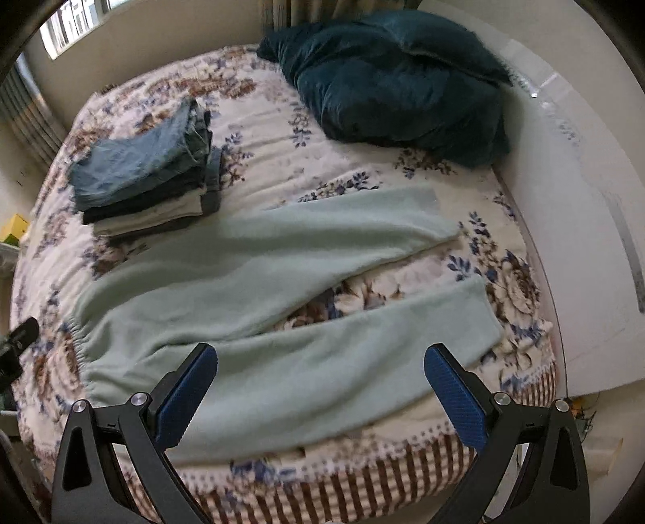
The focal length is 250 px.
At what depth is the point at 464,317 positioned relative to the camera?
393 mm

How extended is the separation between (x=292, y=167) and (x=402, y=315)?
0.352 m

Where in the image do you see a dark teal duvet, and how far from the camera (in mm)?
(403, 81), 363 mm

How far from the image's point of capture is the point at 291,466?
284mm

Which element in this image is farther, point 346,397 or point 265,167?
point 265,167

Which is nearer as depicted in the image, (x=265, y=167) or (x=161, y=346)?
(x=161, y=346)

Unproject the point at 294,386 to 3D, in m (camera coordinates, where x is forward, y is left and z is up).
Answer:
(0.331, 0.038, -0.162)

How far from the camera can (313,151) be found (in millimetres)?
487

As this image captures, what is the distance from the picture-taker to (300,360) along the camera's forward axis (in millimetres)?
345

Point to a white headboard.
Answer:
(585, 226)

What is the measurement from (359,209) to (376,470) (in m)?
0.448

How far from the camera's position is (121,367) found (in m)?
0.284

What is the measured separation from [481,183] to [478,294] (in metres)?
0.300

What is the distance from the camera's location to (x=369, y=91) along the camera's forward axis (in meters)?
0.378

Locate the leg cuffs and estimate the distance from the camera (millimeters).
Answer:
[480, 315], 398 millimeters

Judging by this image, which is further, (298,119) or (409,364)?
(298,119)

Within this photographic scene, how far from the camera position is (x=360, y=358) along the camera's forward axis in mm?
350

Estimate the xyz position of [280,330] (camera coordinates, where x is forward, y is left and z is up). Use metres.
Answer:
(0.353, 0.059, -0.082)

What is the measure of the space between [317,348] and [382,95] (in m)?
0.465

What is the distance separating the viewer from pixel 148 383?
0.292m
